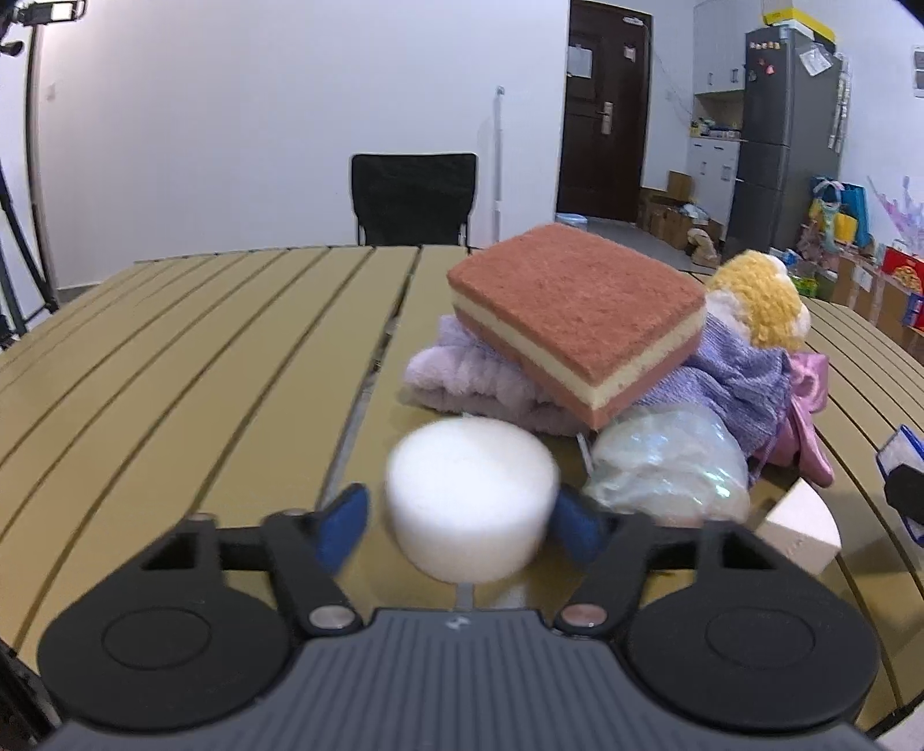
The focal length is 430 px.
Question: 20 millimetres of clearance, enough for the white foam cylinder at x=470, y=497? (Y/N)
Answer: N

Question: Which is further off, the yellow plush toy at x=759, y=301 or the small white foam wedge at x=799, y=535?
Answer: the yellow plush toy

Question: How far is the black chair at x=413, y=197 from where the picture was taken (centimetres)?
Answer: about 113.3 centimetres

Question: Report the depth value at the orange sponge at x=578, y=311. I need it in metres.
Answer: about 0.154 metres

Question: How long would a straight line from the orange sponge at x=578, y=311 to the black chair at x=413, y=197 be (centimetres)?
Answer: about 111.7 centimetres

